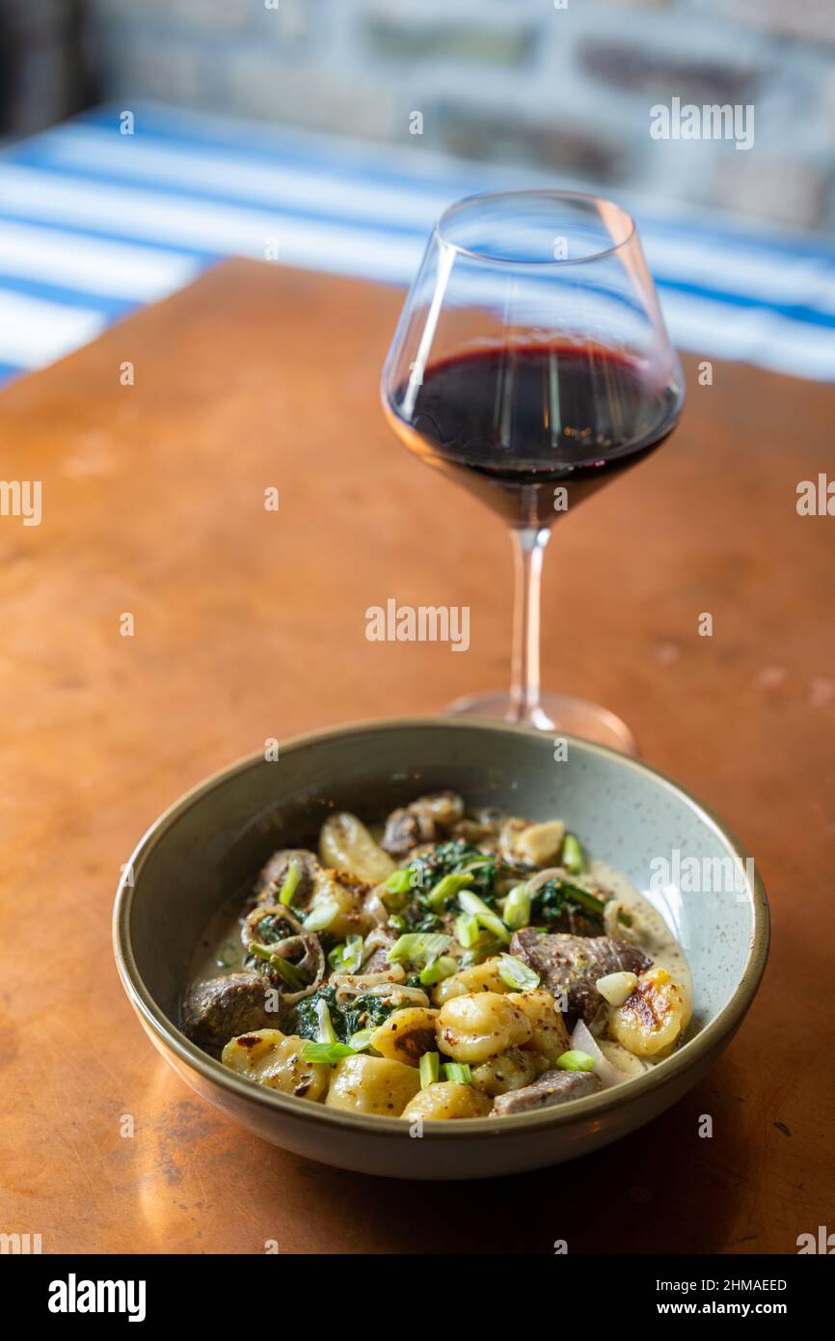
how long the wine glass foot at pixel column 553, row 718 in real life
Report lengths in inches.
Measured end to end, the wine glass foot at pixel column 553, row 718 is approximately 2.9 inches.
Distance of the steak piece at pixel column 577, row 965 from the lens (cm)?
The estimated depth of the steak piece at pixel column 577, row 965 from the camera is 68.1 centimeters.
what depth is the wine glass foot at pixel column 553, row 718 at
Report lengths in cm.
The wine glass foot at pixel column 553, row 718 lies at roughly 85.1 centimeters from the camera.
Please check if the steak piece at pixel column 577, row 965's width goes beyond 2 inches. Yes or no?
no
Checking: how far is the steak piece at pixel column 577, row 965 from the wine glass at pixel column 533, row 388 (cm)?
The actual distance between the steak piece at pixel column 577, row 965 and the wine glass at pixel column 533, row 388 is close to 20.7 centimeters.
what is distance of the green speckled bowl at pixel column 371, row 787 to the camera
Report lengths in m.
The green speckled bowl at pixel column 371, row 787 appears at a camera distance of 0.772 meters.
